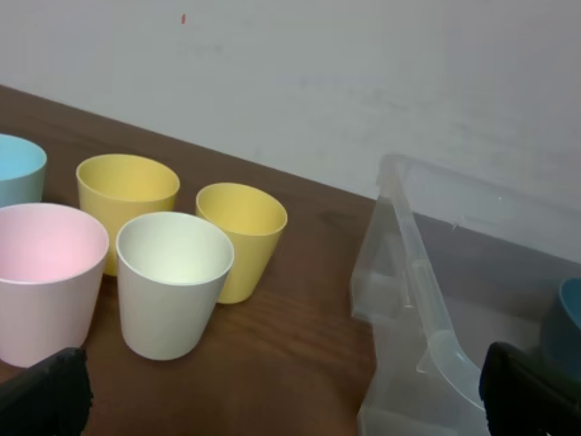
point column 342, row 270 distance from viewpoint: 452 mm.
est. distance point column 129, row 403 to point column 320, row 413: 129 mm.
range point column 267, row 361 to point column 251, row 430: 59 mm.
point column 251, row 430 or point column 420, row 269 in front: Point column 420, row 269.
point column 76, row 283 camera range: 222 mm.
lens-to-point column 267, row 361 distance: 315 mm.
